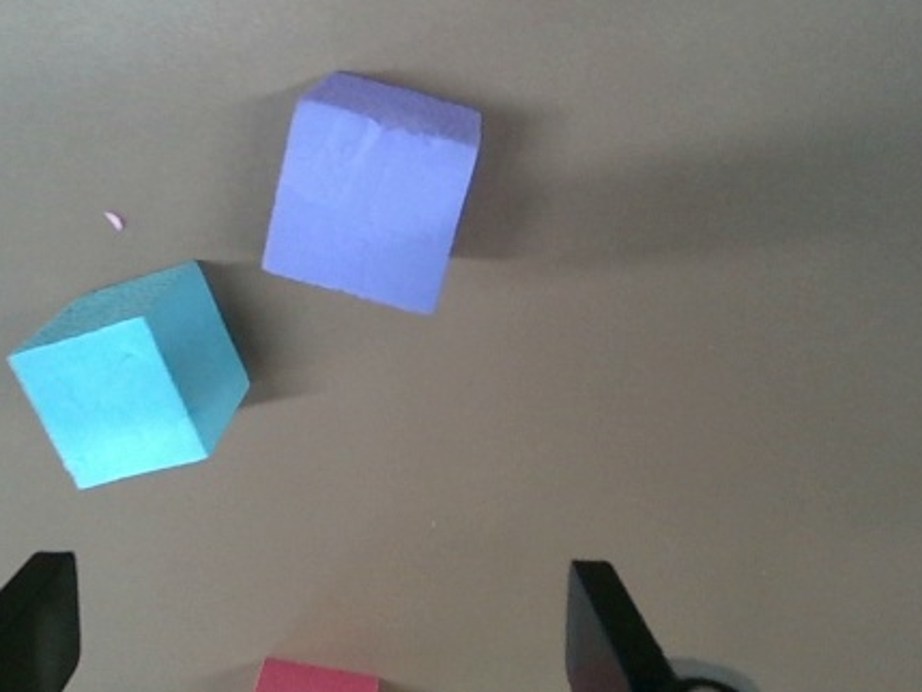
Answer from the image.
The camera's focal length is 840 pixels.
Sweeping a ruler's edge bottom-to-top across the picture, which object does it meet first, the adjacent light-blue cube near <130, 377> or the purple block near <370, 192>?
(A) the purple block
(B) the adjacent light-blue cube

B

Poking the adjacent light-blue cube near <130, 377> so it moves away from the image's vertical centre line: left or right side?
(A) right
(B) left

A

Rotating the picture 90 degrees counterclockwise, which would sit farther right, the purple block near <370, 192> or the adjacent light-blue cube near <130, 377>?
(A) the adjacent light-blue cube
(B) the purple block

A

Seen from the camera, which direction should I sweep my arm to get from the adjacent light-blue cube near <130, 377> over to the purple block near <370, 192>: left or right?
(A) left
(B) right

B

